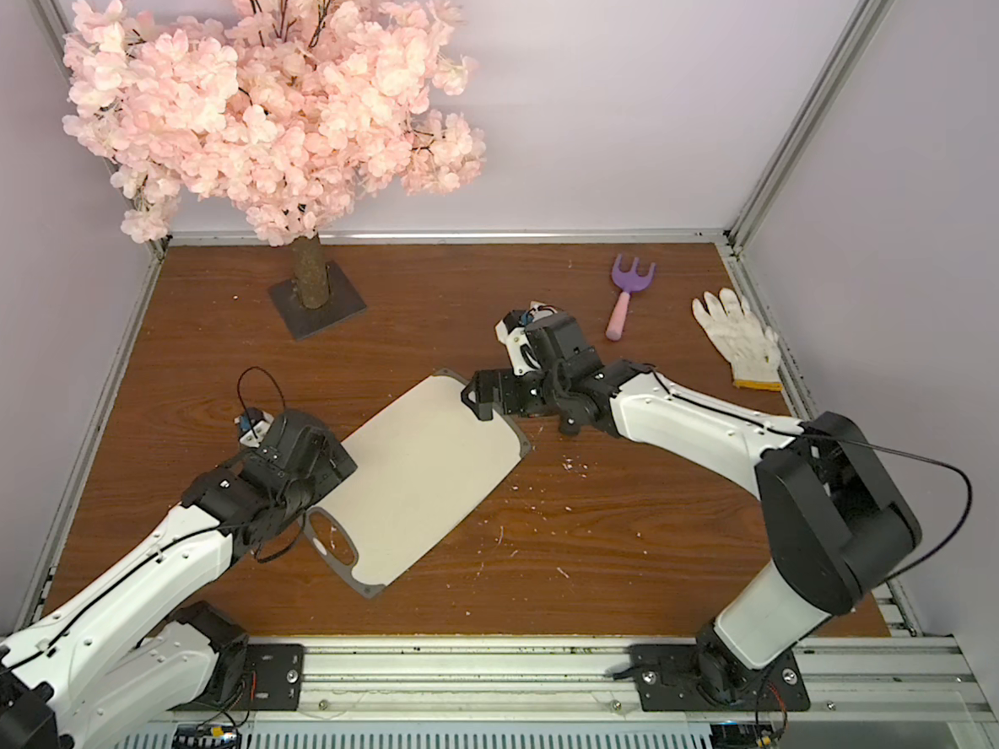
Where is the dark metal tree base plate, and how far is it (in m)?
(342, 301), 1.141 m
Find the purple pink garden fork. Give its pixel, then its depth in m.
(629, 282), 1.147 m
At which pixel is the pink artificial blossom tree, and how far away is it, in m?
(310, 92), 0.776 m
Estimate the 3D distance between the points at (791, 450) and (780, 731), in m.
0.442
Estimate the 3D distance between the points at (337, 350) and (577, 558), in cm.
51.5
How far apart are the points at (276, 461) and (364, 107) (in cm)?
40.0
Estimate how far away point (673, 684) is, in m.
0.738
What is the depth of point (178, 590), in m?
0.521
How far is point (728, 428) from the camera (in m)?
0.533
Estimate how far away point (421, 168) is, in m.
0.827
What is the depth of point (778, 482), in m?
0.457
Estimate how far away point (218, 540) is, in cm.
54.6
